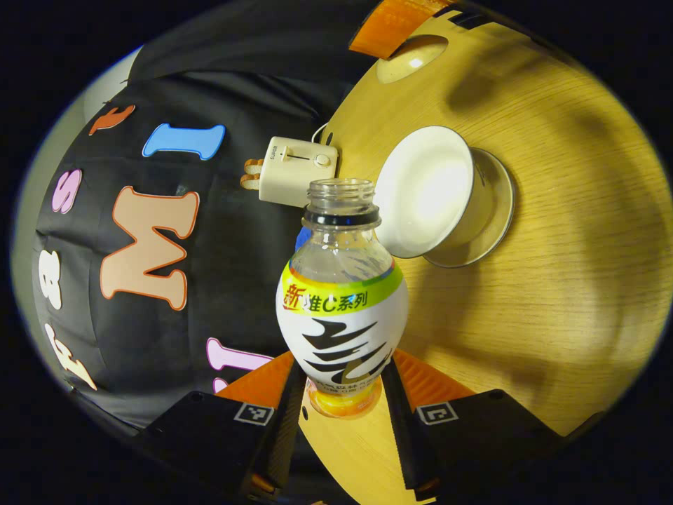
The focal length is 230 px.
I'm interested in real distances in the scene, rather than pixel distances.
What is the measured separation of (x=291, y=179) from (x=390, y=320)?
16.04 inches

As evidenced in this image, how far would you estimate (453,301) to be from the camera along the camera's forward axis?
0.15 meters

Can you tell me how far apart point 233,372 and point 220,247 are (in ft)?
1.36

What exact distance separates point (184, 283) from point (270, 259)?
0.26m

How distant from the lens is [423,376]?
9.1cm

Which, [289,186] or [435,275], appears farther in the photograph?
[289,186]

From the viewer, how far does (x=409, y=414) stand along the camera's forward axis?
0.06m

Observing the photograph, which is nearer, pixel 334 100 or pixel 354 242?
pixel 354 242

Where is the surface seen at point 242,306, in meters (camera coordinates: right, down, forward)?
(-0.261, 0.167, 0.567)

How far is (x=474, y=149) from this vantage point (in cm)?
12.2

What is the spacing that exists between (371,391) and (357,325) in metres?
0.08

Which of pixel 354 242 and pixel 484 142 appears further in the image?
pixel 484 142

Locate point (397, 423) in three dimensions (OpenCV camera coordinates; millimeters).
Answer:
(23, 77, 62)

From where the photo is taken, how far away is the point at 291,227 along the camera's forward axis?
651mm

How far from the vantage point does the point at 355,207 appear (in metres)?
0.08

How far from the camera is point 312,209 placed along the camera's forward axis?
0.09 meters

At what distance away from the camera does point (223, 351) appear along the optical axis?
1.693 feet

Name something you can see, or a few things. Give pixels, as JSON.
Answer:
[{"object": "teacup", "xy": [429, 189]}, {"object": "uncapped water bottle", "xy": [342, 308]}]
